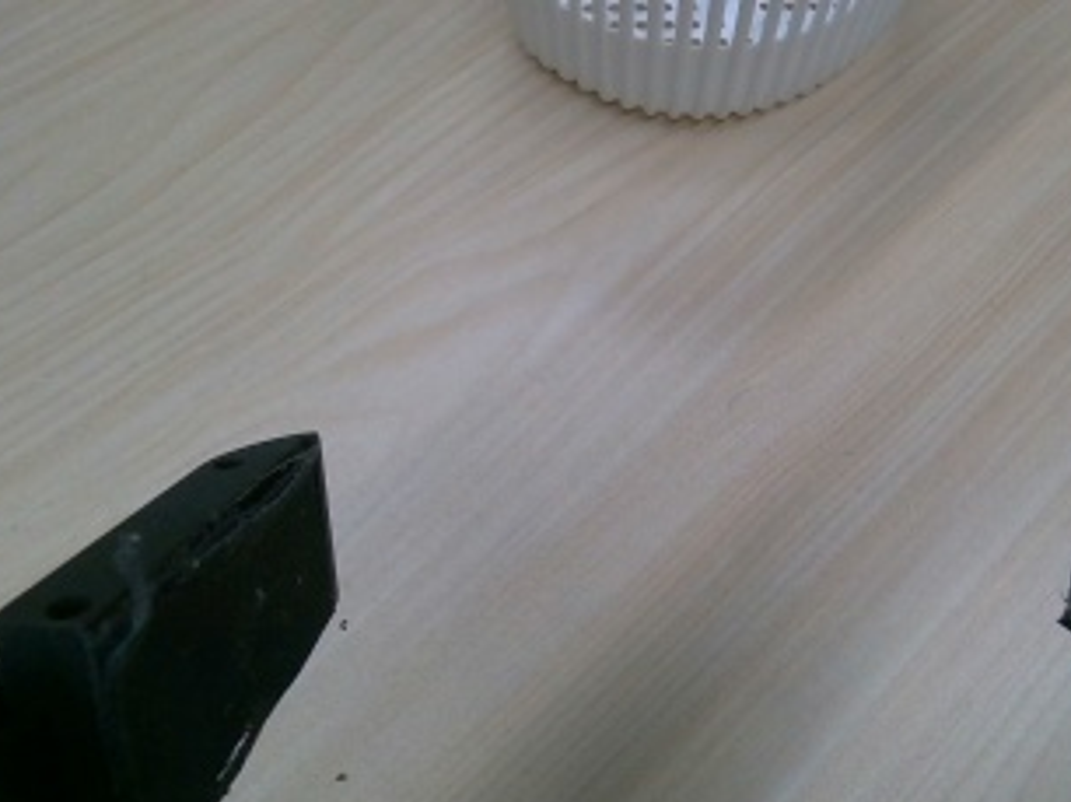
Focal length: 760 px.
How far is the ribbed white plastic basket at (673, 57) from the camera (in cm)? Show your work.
Actual size ≈ 9.4 cm
Edge pixels: (537, 57), (852, 57)
Size in the image = 852 − 537 = 315 px
Distance = focal length × actual size ÷ size in the image = 760 × 9.4 ÷ 315 = 22.7 cm
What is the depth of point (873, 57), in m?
0.25
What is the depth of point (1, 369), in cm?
19.5
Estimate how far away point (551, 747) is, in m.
0.16
